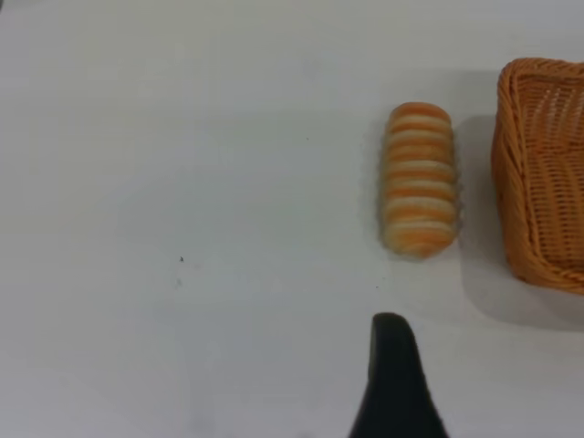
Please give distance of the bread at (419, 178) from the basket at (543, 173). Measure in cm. approx. 11.6 cm
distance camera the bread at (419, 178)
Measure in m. approx. 0.472 m
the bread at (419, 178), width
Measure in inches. approx. 2.6 in
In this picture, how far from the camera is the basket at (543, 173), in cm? approx. 49.5 cm
